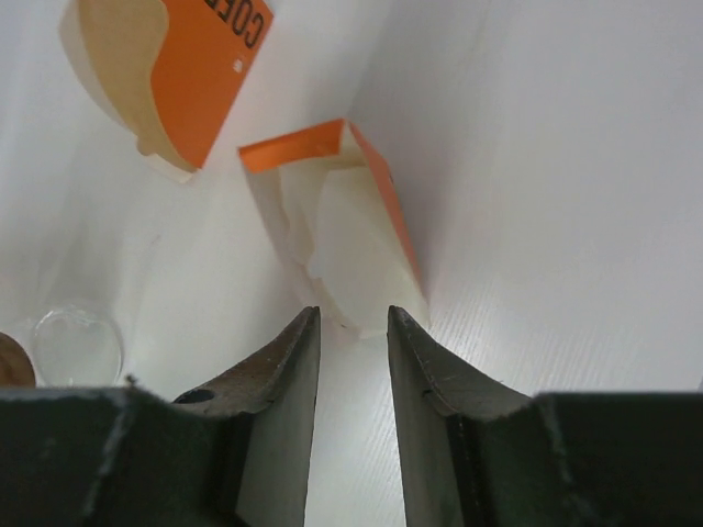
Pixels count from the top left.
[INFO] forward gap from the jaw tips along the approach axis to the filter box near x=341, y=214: 7.5 cm
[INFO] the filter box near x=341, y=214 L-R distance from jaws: left: 0.6 cm
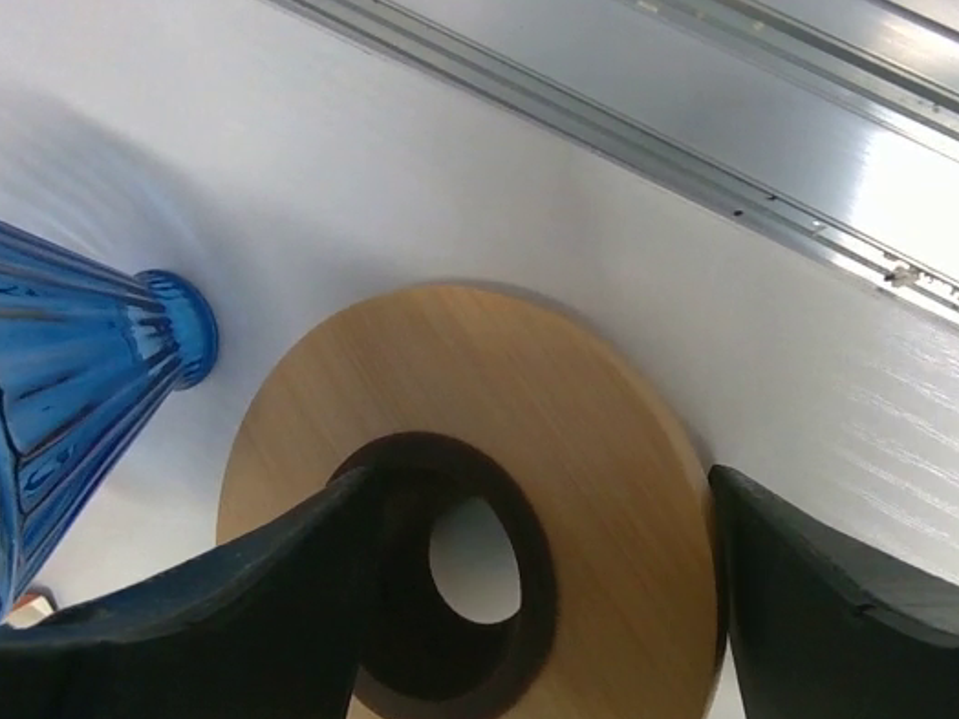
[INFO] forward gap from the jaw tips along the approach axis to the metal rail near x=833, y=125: 4.5 cm
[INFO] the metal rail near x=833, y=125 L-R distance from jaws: right: 5.5 cm
